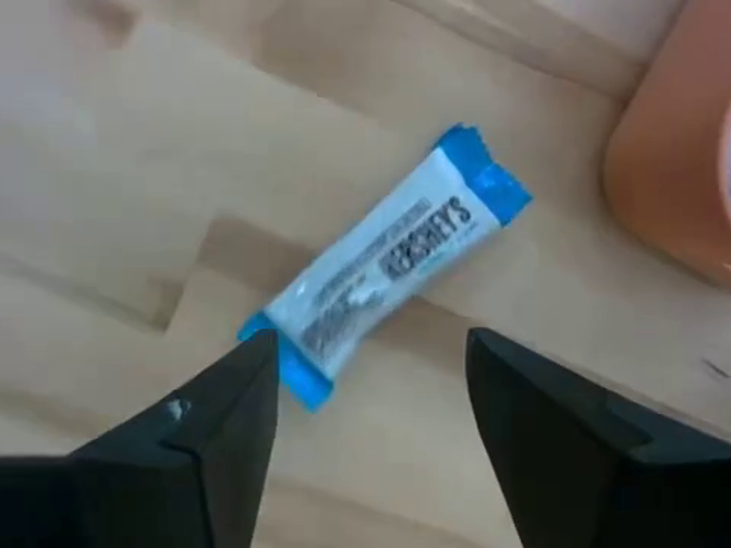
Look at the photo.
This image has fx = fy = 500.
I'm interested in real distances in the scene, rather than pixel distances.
**How far are point (x=105, y=131) and point (x=139, y=81) from each other? Write numbers in words.**
Two centimetres

**What's the camera depth reading for point (x=114, y=367)? Write numbers in words.**
Sixteen centimetres

**Is the separation between point (x=105, y=131) and the camera under 30 centimetres?**
Yes

**Estimate depth: point (x=19, y=145). Write numbers in words.**
Fourteen centimetres

**Tell me how far into the scene point (x=137, y=203) sits, measured from the camera. Write numbers in words.**
Fifteen centimetres

**Along the viewing direction, how far away is point (x=271, y=224)? Write numbers in words.**
Sixteen centimetres

